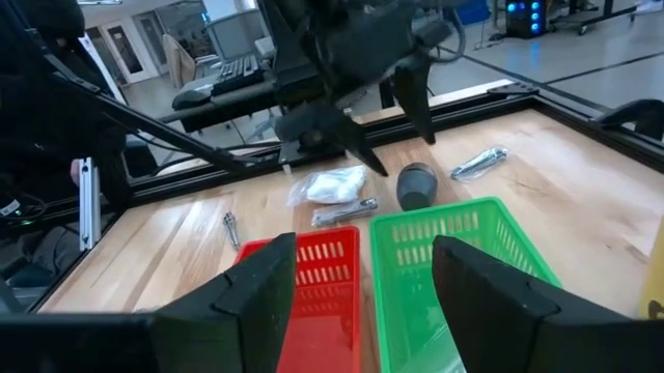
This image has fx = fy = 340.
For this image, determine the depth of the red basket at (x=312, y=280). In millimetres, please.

Around 326 millimetres.

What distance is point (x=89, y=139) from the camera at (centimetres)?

Around 54.0 centimetres.

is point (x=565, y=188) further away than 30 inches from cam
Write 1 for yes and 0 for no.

0

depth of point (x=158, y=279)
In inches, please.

Around 15.9 inches.

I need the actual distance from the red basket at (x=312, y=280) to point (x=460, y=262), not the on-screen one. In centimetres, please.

Around 25.6 centimetres.

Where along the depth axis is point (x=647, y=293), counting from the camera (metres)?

Around 0.202 metres.

